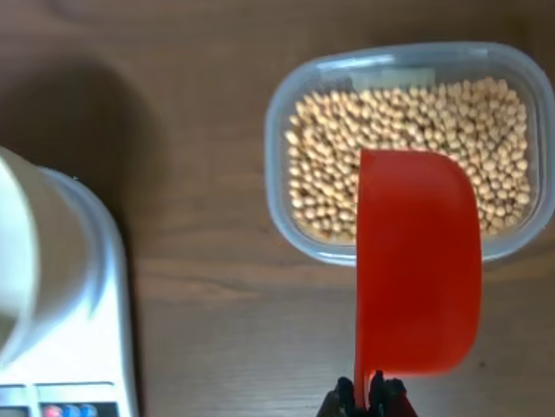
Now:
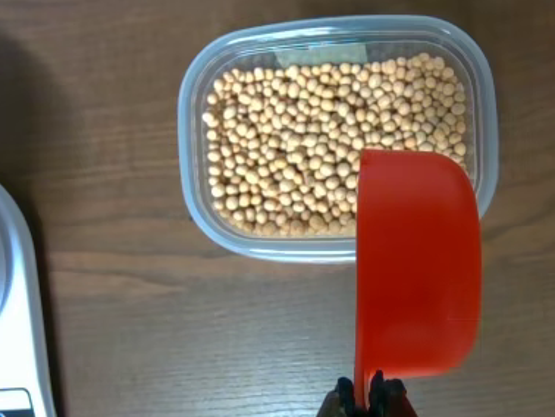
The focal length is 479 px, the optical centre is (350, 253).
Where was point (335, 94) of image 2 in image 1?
[405, 115]
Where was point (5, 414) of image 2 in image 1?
[92, 406]
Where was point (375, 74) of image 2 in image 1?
[441, 96]
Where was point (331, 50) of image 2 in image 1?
[401, 75]
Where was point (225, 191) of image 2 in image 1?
[304, 202]
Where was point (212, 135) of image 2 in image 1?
[293, 152]
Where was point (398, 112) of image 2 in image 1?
[463, 131]
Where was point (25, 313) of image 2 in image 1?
[115, 314]
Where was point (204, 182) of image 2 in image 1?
[286, 194]
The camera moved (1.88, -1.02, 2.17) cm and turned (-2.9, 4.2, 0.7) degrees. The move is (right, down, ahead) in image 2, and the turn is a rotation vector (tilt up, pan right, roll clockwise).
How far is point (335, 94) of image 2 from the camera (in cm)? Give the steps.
Same point in image 1: (405, 115)
Lens distortion: small
Without the rotation = (405, 115) rotated by (2.9, -4.2, -0.7) degrees = (368, 89)
Disparity in x = 368 - 335 = 33 px
Pixels from centre = 368 - 350 = 18 px
Depth = (focal length · move right - pixels from centre · move ahead) / disparity = (479 · 1.88 - 18 · 2.17) / 33 = (900.52 - 39.06) / 33 = 861.46 / 33 = 26.1 cm
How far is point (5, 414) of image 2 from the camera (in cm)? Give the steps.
Same point in image 1: (92, 406)
Lens distortion: too large to triangulate
Depth ≈ 31.6 cm
